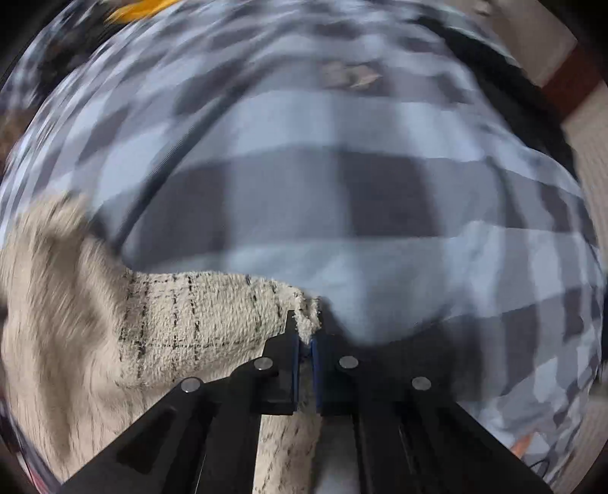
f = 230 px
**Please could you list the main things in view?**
Black gripper, cream cloth, checked fabric

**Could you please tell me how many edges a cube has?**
Twelve edges

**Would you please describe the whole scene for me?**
A dark gripper reaches in from the bottom of the view and pinches a cream cloth with thin dark dashed lines. Beneath it, a grey and pale blue checked fabric covers most of the view. Some dark and orange-yellow items, hard to make out, show near the edges.

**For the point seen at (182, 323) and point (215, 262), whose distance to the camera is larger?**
point (215, 262)

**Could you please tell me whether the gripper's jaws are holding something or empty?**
The jaws are closed on the edge of a cream-coloured cloth.

